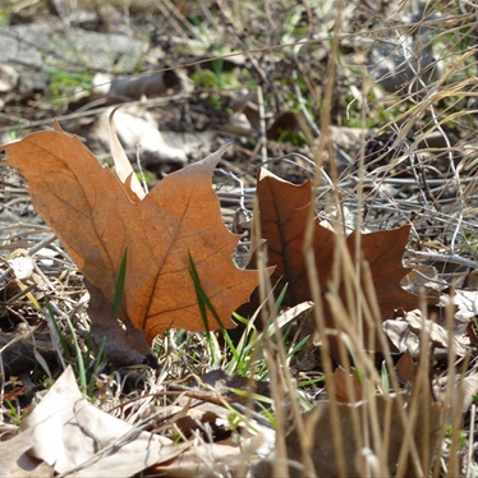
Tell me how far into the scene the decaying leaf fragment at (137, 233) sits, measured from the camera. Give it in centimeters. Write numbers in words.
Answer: Sixty-five centimetres.
